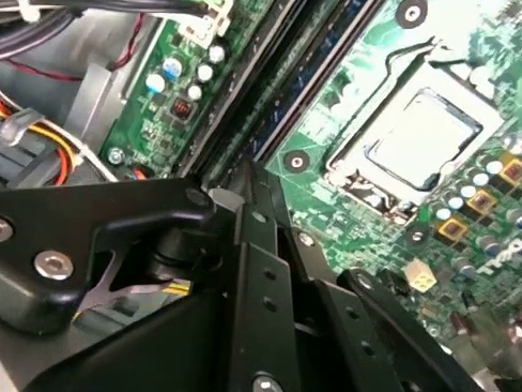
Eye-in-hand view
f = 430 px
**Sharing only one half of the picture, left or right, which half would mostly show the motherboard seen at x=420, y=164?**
right

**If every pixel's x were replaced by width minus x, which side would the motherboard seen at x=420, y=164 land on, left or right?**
left

